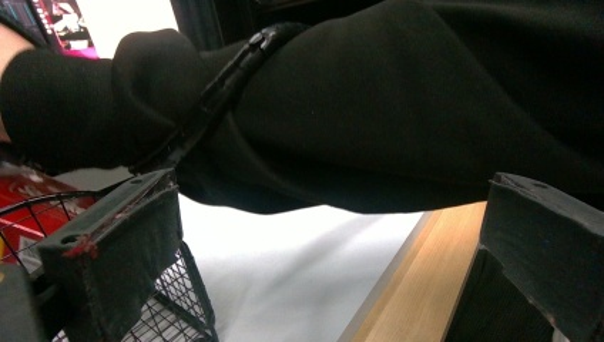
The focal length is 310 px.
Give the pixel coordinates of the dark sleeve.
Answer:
[398, 107]

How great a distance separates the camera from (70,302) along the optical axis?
0.180 feet
